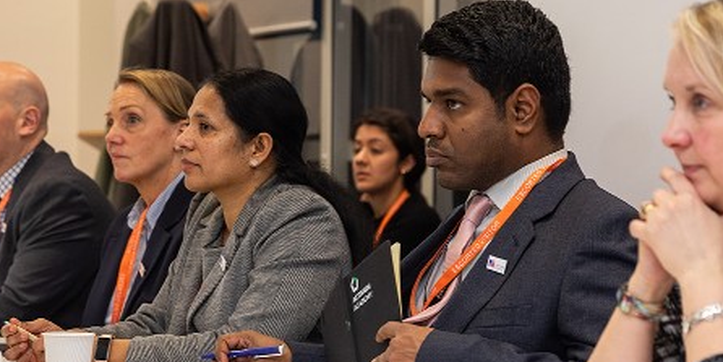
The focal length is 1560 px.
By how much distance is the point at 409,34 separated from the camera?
253 inches

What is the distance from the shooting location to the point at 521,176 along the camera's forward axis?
2.95 metres

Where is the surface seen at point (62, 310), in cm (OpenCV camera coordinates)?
(-82, 36, 425)

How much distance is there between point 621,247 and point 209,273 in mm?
1167

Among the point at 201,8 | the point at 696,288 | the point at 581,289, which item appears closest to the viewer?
the point at 696,288

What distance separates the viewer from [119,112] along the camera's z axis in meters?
4.12

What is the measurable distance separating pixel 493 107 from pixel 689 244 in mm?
1083

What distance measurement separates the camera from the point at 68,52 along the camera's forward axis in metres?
8.41

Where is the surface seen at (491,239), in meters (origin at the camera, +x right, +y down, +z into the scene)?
(0.23, 0.10, 2.78)

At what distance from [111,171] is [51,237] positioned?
2.10 m

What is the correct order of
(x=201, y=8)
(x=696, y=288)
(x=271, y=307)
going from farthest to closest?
(x=201, y=8), (x=271, y=307), (x=696, y=288)

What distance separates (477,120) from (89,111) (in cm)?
553

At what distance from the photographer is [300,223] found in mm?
3330

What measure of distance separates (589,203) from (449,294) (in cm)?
30

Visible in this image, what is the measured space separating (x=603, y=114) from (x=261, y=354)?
939 mm

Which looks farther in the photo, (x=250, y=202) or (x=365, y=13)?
(x=365, y=13)

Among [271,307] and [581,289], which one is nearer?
[581,289]

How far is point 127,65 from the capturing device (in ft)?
20.4

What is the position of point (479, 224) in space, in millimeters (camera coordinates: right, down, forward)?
(221, 83, 2945)

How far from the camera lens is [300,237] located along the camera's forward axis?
3.29 metres

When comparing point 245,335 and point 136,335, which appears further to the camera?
point 136,335

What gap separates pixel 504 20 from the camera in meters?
3.02

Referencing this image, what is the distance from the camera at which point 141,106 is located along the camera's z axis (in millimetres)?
4106
